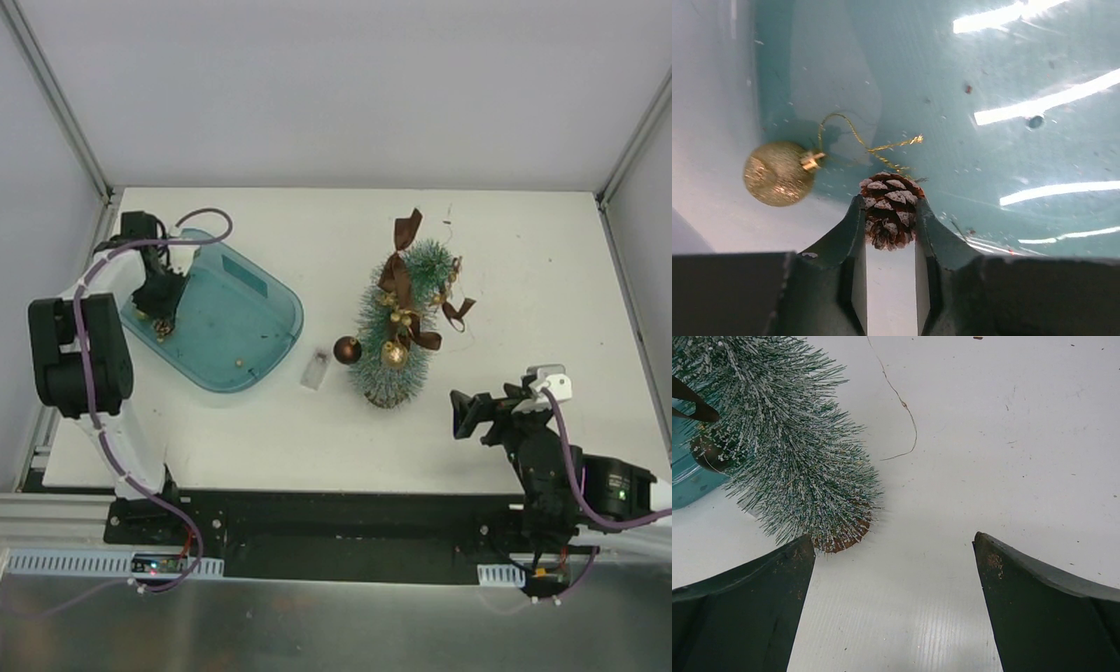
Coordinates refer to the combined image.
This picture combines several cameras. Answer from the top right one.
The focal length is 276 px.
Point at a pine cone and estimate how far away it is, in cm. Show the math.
Pixel: (891, 210)
Edges: (890, 172), (898, 247)
Apparent size = √((898 − 890)² + (247 − 172)²) = 75 px
Physical size ≈ 3.9 cm
Distance = focal length × physical size / apparent size = 276 × 3.9 / 75 = 14.4 cm
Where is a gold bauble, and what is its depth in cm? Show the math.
Pixel: (778, 173)
Edges: (747, 161), (813, 185)
Apparent size = √((813 − 747)² + (185 − 161)²) = 70 px
Physical size ≈ 3.8 cm
Distance = focal length × physical size / apparent size = 276 × 3.8 / 70 = 15.0 cm
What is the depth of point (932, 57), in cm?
13.1
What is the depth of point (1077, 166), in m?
0.155
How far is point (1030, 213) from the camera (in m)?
0.177
